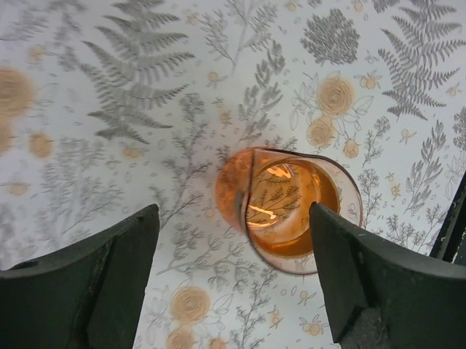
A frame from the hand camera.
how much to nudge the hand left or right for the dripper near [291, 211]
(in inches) 2.3 inches right.
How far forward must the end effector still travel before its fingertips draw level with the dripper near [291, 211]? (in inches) 3.3 inches.
